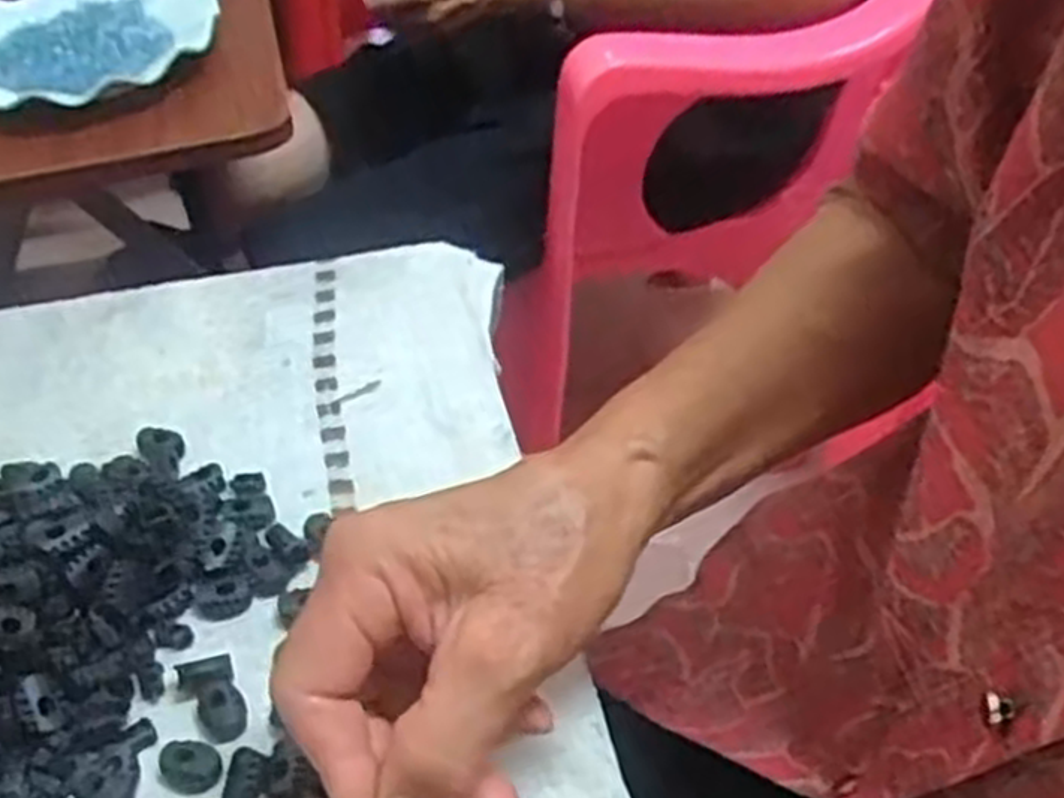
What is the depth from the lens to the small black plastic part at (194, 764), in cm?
37.6
